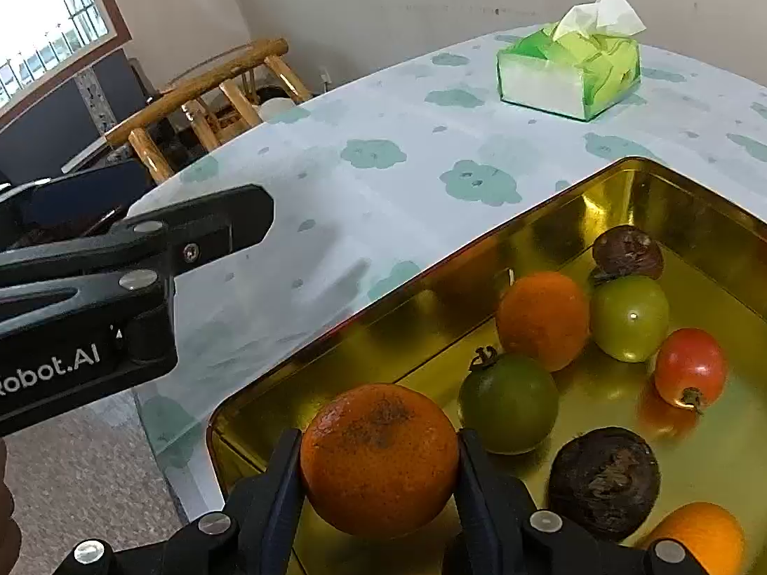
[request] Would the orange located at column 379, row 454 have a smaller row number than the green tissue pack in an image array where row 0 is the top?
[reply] no
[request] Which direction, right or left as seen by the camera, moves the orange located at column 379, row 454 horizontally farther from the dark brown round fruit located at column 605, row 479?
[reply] left
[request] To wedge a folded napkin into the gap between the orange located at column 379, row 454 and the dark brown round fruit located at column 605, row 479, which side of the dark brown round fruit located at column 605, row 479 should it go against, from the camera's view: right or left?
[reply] left
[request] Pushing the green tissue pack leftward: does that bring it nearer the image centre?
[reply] yes
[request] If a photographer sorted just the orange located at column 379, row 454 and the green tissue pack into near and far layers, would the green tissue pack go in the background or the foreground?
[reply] the background
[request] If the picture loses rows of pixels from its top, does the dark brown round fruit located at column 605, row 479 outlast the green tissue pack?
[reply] yes
